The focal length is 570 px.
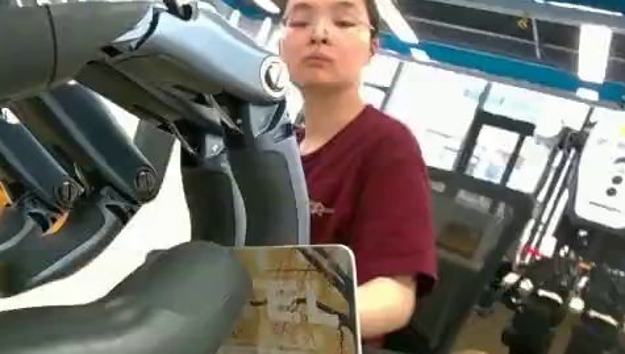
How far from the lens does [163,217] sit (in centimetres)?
59.4

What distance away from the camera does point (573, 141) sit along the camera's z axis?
155.7 cm

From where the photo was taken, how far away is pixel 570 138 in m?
1.581

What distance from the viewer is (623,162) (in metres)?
1.436
